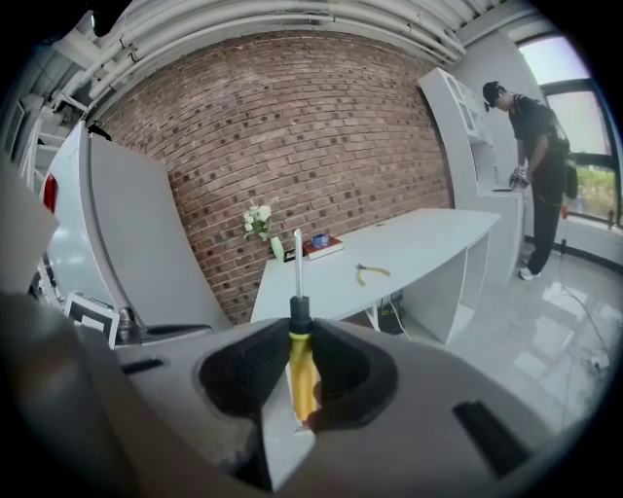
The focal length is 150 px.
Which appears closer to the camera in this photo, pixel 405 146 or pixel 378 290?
pixel 378 290

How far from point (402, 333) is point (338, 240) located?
79.8 centimetres

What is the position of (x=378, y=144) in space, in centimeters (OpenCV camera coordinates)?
(48.9, -71.2, 82.7)

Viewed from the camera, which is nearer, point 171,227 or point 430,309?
point 171,227

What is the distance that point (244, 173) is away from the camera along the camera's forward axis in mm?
728

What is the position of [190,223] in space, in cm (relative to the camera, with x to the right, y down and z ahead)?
(-67.9, -14.7, 72.3)

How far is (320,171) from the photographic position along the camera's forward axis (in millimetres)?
804

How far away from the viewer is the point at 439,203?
1.041 meters

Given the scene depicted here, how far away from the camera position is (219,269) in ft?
2.681

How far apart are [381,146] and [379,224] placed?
552 millimetres

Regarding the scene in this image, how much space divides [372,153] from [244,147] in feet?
2.619

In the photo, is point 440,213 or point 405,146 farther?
point 405,146

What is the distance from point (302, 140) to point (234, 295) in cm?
103.5

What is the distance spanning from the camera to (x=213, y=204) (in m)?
0.731

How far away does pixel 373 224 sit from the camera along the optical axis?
939 millimetres

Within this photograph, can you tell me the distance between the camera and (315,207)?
2.774 feet

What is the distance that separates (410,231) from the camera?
23.58 inches
